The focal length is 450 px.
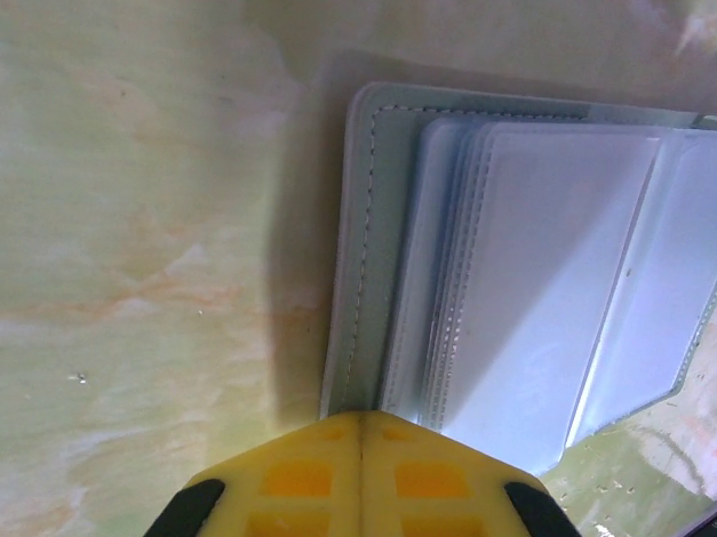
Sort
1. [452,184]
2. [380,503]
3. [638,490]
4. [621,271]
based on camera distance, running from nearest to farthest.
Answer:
[380,503]
[452,184]
[621,271]
[638,490]

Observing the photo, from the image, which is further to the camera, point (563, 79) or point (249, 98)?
point (563, 79)

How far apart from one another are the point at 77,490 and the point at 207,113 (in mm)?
62

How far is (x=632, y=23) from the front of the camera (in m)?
0.10

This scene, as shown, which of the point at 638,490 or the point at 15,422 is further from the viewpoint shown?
the point at 638,490

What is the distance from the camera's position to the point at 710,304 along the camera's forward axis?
6.38 inches

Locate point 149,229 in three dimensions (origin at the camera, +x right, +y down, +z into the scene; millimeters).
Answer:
(-29, -5, 62)

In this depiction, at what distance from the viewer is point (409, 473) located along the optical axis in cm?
6.9

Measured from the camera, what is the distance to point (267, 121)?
2.57 inches

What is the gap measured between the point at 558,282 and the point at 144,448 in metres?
0.09

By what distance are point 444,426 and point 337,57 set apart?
7.7 centimetres

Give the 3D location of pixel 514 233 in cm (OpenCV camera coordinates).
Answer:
(3.0, -0.7, 8.7)

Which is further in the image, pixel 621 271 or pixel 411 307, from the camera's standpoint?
pixel 621 271

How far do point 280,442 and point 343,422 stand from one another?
13 millimetres

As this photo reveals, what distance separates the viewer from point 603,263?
0.11 metres

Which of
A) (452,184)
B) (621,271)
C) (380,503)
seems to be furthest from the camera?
(621,271)

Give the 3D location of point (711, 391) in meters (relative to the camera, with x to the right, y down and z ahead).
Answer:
(0.177, 0.062, 0.224)

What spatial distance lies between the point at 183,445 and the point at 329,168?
54mm

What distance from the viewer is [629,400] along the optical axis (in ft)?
0.51

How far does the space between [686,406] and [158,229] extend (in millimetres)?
248

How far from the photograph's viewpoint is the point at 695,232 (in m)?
0.13

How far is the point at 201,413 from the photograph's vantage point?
7.7cm

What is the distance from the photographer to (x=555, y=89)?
93 mm
